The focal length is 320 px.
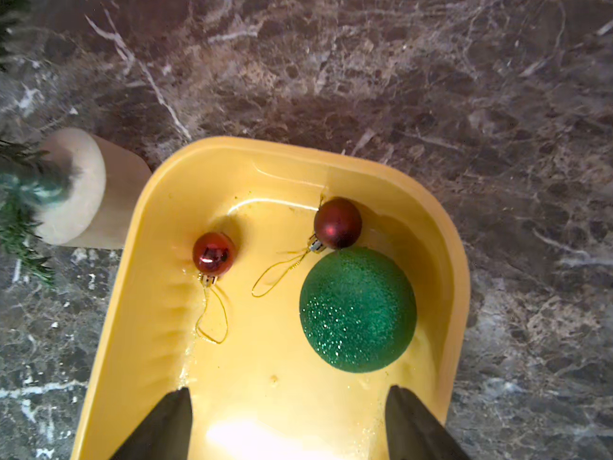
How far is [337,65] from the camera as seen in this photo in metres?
0.219

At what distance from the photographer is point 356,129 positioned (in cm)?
21.1

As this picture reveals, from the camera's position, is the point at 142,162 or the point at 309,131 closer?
the point at 309,131

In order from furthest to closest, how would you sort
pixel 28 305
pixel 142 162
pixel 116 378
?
pixel 28 305 > pixel 142 162 > pixel 116 378

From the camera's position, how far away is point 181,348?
0.207 meters

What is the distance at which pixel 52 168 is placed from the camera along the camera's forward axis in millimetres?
193

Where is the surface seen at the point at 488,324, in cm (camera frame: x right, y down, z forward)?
(9.9, 4.8, 18.3)

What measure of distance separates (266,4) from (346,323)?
223 millimetres

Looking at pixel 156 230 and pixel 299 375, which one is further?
pixel 299 375

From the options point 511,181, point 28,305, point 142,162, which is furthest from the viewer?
point 28,305

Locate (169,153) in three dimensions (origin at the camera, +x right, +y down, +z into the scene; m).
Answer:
(-0.109, -0.057, 0.244)

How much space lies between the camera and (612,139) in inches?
7.06

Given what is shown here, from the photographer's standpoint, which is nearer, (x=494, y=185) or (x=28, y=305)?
(x=494, y=185)

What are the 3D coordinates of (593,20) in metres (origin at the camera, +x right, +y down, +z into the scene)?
(0.157, -0.108, 0.187)

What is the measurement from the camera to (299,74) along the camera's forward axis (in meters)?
0.225

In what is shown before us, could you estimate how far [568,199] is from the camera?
0.181 m

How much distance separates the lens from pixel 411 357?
172 millimetres

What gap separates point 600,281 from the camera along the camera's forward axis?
0.571 ft

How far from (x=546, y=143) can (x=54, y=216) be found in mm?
305

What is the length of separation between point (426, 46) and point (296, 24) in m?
0.092

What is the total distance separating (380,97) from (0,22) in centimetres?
20.5

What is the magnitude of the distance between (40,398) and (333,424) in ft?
0.814

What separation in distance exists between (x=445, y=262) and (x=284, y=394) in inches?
5.12
